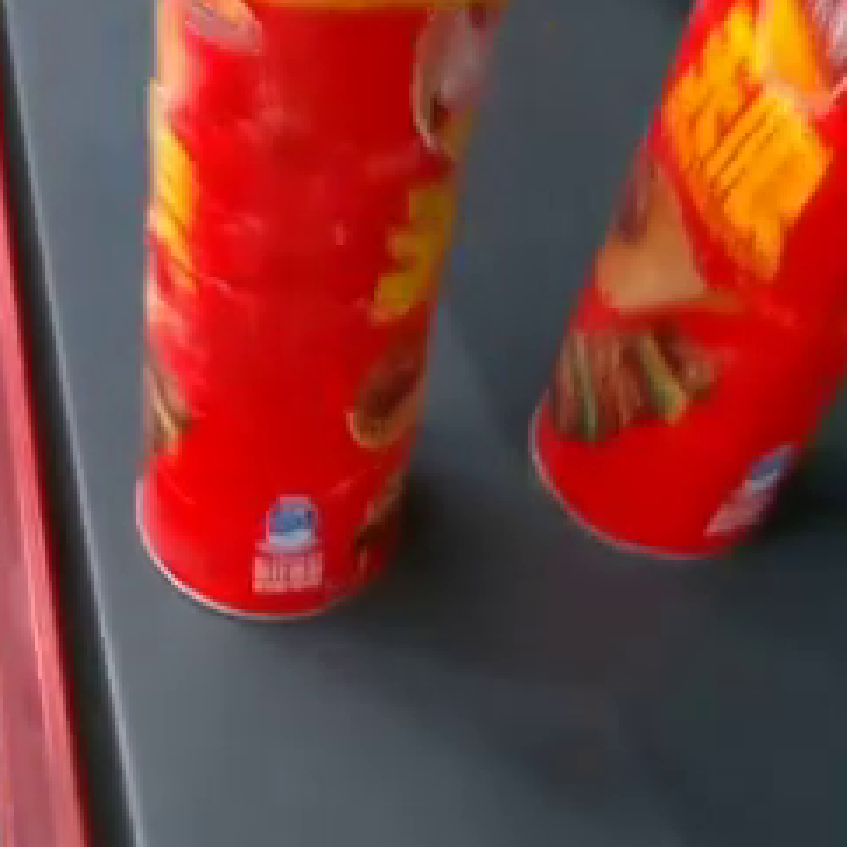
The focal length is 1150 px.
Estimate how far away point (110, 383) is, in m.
0.330
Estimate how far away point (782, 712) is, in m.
0.280
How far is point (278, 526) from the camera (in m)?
0.257
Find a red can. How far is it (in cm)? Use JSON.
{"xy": [313, 99], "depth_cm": 17.7}
